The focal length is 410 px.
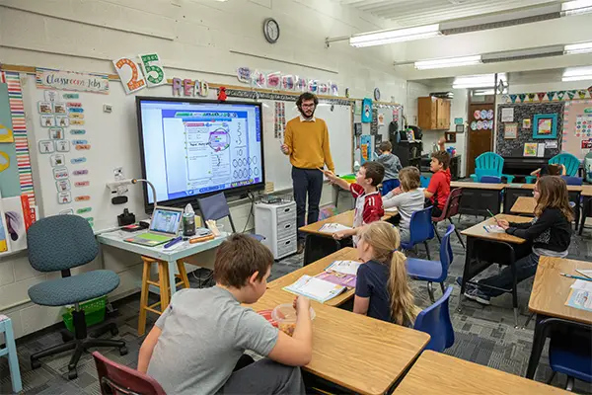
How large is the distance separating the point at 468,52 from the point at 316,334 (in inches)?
309

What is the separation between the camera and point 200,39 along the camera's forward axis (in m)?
4.14

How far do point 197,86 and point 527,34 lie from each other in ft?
20.7

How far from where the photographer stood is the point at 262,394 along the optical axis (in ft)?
4.50

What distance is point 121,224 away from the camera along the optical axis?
3.53 metres

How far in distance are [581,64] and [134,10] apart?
298 inches

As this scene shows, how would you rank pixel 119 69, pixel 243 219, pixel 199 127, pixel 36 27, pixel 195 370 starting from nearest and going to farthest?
pixel 195 370 < pixel 36 27 < pixel 119 69 < pixel 199 127 < pixel 243 219

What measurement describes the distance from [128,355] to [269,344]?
1.96 metres

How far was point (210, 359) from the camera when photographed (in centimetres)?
130

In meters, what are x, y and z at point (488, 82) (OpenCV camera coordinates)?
(4.33, -2.58, 9.24)

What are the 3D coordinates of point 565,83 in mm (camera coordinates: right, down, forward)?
(5646, -2384, 8609)

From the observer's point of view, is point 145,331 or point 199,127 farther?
point 199,127

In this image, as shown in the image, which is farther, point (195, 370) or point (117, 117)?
point (117, 117)

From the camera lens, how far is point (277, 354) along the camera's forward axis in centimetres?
135

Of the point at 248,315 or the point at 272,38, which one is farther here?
the point at 272,38

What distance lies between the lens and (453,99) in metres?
10.9

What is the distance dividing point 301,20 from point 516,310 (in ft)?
14.2

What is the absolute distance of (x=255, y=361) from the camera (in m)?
1.51

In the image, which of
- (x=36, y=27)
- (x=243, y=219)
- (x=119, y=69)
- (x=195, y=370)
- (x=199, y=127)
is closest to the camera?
(x=195, y=370)

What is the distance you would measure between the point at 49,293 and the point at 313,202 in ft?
10.4

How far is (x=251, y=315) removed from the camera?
1348 mm

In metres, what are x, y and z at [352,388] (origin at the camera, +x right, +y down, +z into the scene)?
(0.18, 0.61, 1.32)

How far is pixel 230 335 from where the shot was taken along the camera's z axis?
1.29 metres
